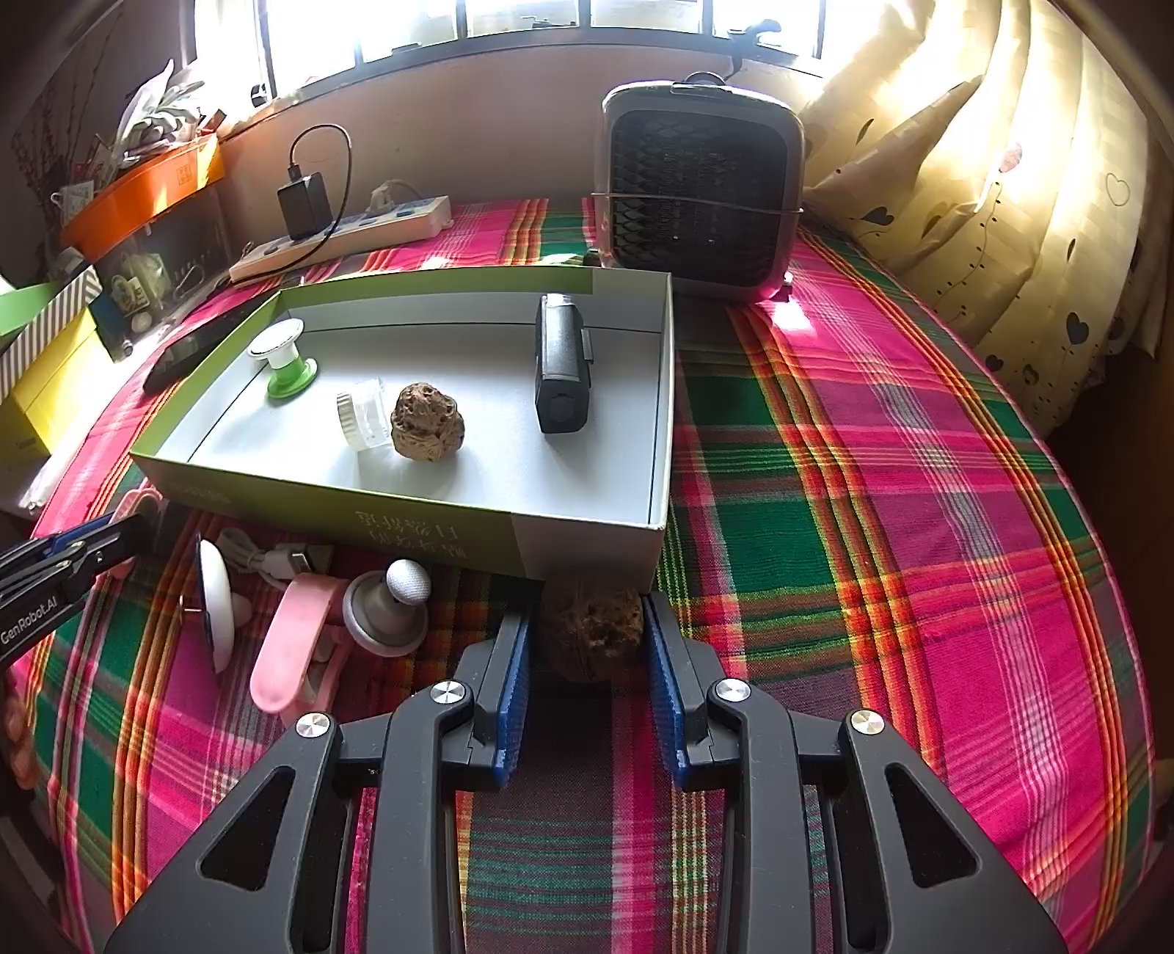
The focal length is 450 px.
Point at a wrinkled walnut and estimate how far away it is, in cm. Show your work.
Pixel: (428, 424)
Opposite edges: (427, 383), (427, 461)
Span in the image = 461 - 383 = 78 px
Real span: about 2.8 cm
Distance from the camera = focal length * real span / span in the image = 450 * 2.8 / 78 = 16.2 cm
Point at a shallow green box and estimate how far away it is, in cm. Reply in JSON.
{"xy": [588, 547], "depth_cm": 11.5}
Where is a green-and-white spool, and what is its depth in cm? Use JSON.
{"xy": [283, 360], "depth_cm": 19.0}
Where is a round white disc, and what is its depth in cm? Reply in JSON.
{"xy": [217, 602], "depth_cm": 9.9}
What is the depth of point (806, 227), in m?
0.400
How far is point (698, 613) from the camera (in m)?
0.129
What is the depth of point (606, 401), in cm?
18.6
